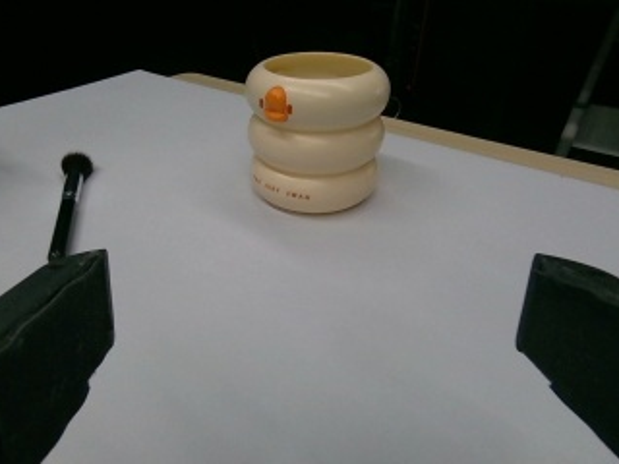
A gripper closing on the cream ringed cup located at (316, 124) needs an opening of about 9.7 centimeters.
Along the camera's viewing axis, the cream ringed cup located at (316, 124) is 27.3 centimeters out.
